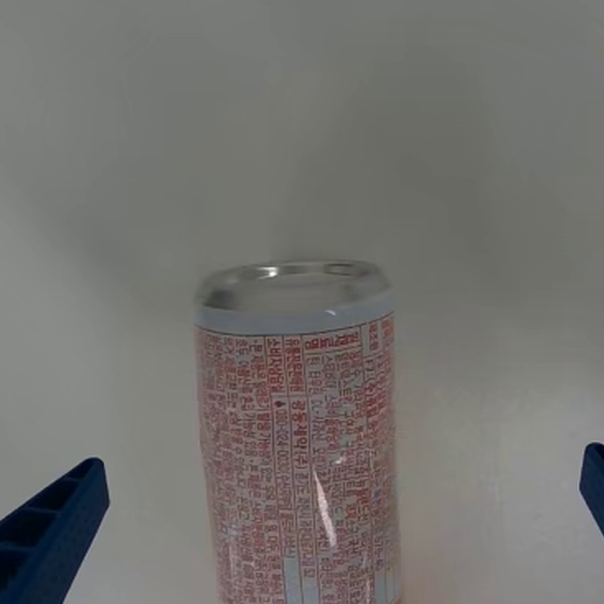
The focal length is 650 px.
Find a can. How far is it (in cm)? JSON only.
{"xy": [297, 416], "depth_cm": 15.2}
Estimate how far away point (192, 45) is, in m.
0.188
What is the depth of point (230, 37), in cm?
18.5
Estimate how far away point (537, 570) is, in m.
0.198
